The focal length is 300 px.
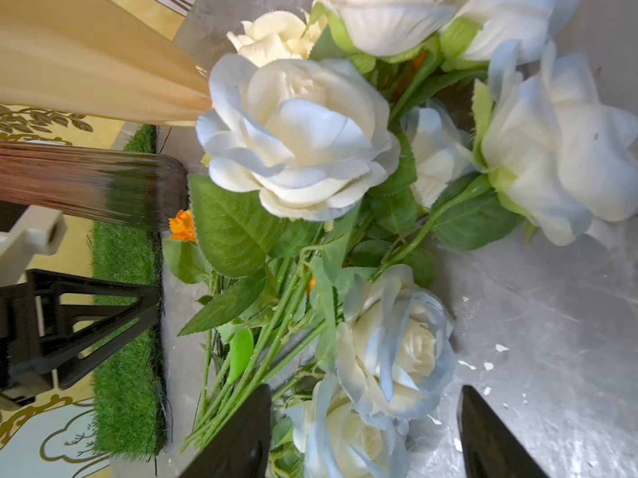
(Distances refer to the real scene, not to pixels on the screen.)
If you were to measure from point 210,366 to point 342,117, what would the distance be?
35.5 centimetres

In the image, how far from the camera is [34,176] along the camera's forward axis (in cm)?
35.8

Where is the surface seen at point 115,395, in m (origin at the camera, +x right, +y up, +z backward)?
(-0.331, -0.242, -0.559)

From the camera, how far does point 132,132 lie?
64.1cm

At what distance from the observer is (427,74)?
0.436ft

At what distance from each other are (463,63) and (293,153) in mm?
91

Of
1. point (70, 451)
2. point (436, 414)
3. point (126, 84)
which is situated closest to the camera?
point (436, 414)

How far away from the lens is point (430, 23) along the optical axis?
11.0cm

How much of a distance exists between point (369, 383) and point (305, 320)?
9.5 centimetres

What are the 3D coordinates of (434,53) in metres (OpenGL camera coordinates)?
(0.053, 0.079, -0.128)

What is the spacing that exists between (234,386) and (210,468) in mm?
275

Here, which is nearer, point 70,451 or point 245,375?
point 245,375

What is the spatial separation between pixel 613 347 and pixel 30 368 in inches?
13.63

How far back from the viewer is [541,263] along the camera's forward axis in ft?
0.491

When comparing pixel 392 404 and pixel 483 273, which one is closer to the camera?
pixel 392 404

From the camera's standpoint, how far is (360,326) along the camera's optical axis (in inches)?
6.15

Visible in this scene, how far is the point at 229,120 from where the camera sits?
0.105 meters

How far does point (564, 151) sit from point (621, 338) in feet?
0.311

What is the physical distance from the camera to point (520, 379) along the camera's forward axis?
0.508 feet

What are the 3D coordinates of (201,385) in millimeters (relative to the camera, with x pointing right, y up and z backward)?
(-139, -166, -395)

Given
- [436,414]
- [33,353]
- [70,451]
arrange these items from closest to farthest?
[436,414], [33,353], [70,451]

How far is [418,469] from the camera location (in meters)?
0.194

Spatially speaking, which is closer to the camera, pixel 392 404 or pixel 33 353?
pixel 392 404
